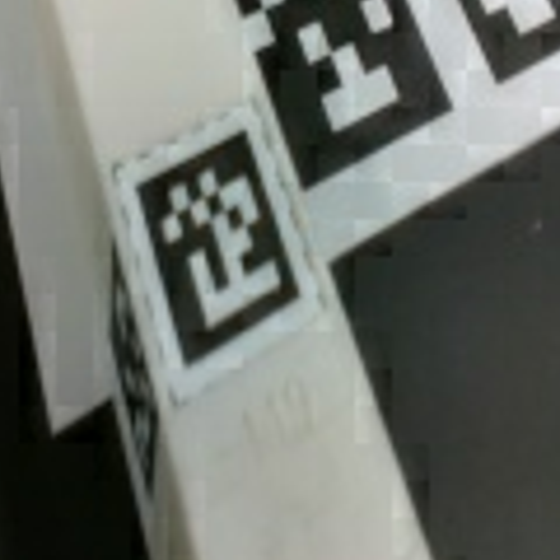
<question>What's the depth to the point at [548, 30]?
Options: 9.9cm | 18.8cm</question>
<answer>18.8cm</answer>
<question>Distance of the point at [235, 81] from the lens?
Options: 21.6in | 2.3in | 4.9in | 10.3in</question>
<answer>4.9in</answer>
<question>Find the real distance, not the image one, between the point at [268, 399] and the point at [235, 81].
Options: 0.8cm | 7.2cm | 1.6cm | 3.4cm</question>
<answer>3.4cm</answer>
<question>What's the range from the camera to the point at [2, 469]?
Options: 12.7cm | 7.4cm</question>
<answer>12.7cm</answer>
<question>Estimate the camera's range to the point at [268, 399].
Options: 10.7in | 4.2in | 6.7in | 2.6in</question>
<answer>4.2in</answer>
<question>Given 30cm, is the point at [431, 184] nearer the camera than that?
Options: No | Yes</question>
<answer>Yes</answer>
